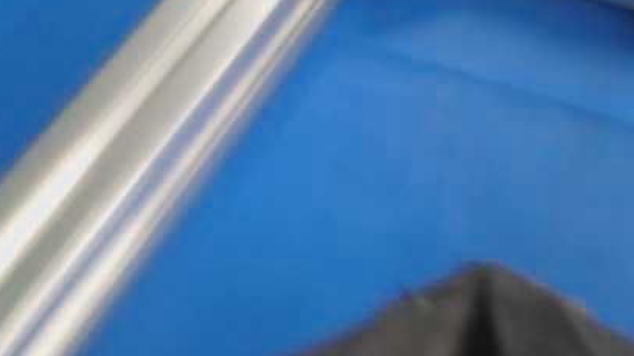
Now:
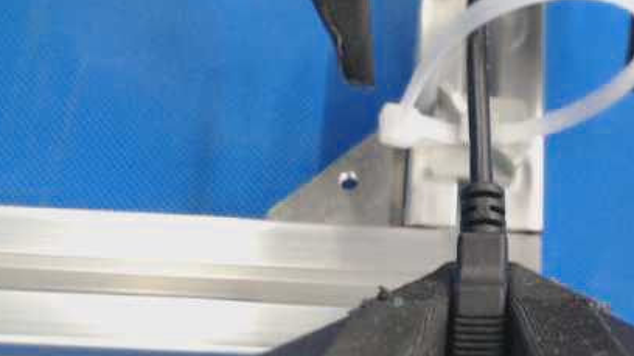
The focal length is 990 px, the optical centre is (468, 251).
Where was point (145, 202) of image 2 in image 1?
out of view
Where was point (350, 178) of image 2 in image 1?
out of view
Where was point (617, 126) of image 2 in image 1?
out of view
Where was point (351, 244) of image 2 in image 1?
out of view
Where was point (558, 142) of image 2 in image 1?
out of view
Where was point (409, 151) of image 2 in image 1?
out of view
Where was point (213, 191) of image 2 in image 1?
out of view
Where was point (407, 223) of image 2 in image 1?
out of view
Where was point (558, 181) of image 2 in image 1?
out of view
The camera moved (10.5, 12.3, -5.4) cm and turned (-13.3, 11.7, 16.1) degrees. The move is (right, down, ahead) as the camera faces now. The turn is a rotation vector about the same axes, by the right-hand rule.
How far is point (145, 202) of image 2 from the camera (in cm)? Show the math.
Same point in image 1: out of view, so can't triangulate
Depth by eye ≈ 22.6 cm
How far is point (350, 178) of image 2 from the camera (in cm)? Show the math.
Same point in image 1: out of view, so can't triangulate
Depth by eye ≈ 21.1 cm
